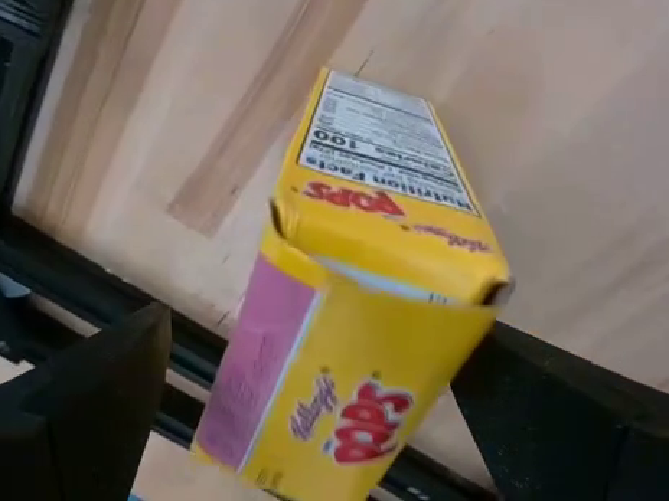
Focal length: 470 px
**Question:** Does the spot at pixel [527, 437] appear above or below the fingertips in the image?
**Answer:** below

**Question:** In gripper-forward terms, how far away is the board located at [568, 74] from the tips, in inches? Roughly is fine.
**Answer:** about 3in

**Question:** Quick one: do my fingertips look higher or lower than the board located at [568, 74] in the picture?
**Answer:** lower

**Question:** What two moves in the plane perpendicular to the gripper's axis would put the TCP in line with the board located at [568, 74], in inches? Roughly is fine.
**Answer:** right: 4in, up: 2in

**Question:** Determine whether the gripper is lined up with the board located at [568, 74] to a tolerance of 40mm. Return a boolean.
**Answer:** false

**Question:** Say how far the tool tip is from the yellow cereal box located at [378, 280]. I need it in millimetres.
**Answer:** about 43mm

